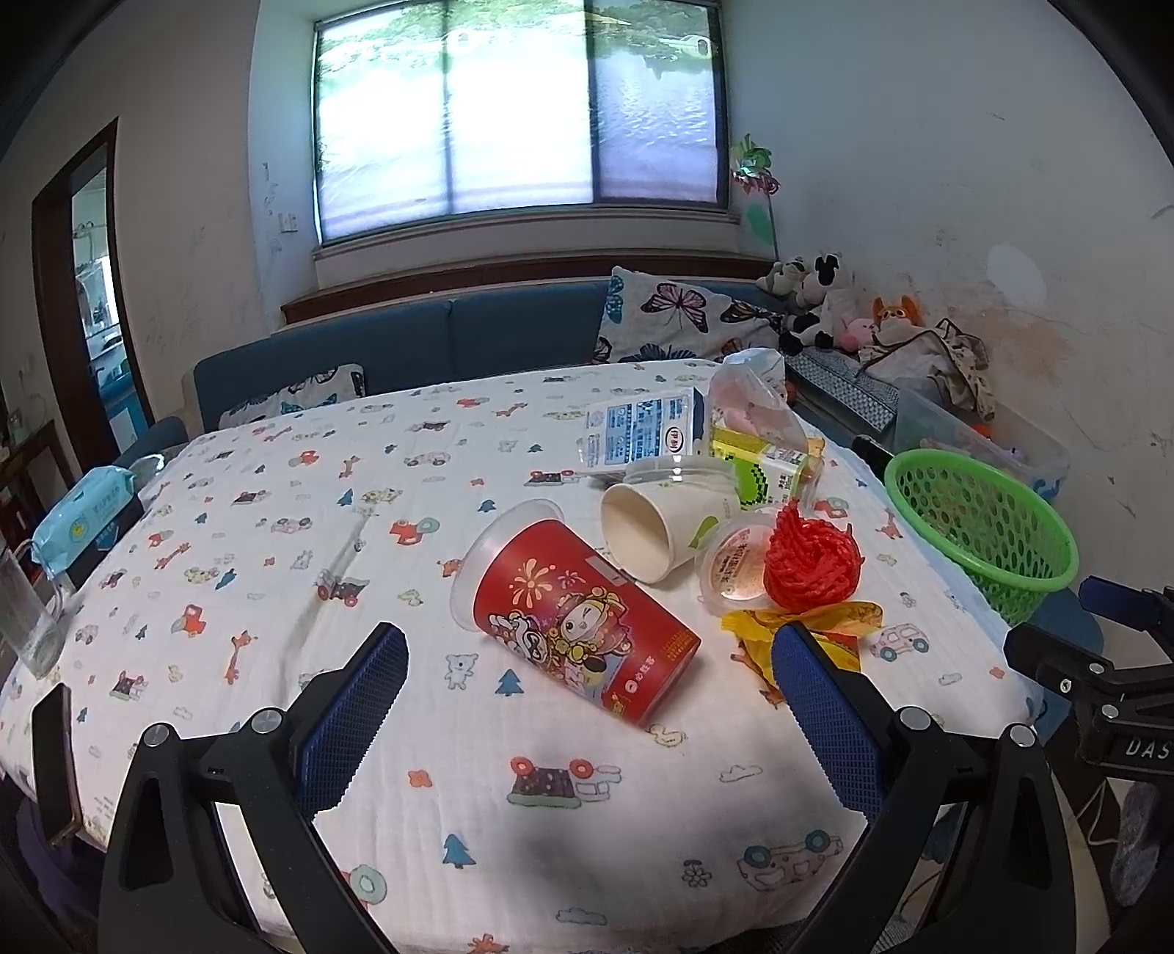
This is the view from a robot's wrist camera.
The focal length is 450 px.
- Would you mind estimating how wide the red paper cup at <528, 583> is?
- Something like 6.6 centimetres.
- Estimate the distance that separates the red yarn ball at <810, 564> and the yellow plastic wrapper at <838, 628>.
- Somewhere around 4.1 centimetres.
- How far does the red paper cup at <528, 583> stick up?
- It's 8.2 centimetres tall.
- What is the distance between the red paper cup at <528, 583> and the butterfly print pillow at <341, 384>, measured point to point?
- About 133.4 centimetres apart.
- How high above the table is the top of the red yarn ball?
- It reaches 7.4 centimetres.
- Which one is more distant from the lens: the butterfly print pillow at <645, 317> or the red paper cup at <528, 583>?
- The farther one is the butterfly print pillow.
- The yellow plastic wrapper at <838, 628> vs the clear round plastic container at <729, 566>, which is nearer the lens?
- The yellow plastic wrapper is nearer the lens.
